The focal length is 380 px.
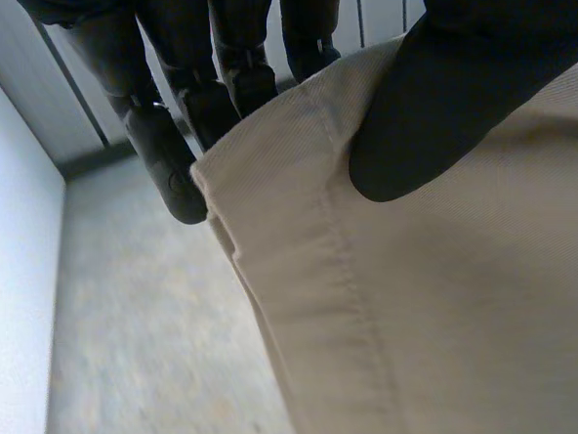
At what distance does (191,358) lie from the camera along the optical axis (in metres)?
0.627

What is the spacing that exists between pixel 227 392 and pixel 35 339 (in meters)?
0.394

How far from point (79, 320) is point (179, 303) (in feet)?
0.711

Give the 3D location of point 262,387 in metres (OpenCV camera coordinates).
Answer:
(-0.039, 0.252, 0.565)

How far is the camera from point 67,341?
2.367 ft

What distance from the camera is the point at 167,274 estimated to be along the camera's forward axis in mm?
778

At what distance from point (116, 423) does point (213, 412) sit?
15.4 centimetres

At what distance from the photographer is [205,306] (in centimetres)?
69.6

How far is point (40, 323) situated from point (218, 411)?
422 millimetres

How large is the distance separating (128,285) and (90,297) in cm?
8.9

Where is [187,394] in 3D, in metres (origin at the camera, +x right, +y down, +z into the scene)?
(-0.154, 0.271, 0.584)

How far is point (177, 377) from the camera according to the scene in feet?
1.996

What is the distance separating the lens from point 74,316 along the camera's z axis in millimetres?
767

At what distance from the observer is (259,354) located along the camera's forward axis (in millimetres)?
606

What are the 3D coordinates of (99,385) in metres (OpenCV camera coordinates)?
(-0.314, 0.279, 0.634)

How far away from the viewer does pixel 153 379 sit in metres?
0.615

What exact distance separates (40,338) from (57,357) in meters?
0.049

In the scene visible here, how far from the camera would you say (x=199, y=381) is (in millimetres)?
594
